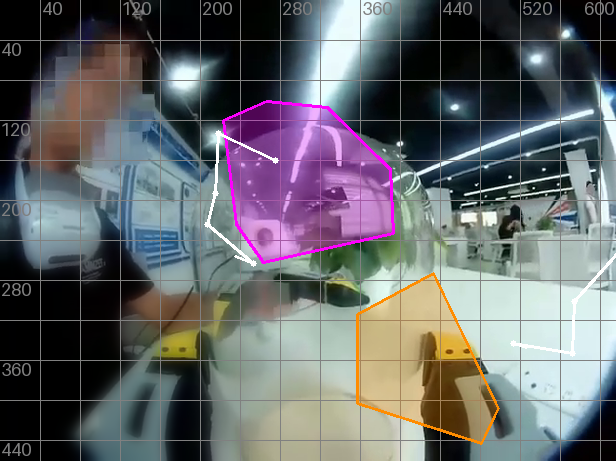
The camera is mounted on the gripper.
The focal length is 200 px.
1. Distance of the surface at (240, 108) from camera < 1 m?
No.
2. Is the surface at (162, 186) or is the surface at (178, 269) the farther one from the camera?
The surface at (178, 269).
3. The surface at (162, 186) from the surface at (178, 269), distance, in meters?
1.17 m.
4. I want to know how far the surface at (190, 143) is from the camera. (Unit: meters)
2.62 m.
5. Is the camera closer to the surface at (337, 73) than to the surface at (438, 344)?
No.
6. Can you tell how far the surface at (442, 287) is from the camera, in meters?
0.64 m.
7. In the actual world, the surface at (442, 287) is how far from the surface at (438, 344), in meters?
0.71 m.
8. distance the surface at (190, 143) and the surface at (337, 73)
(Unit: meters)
2.49 m.
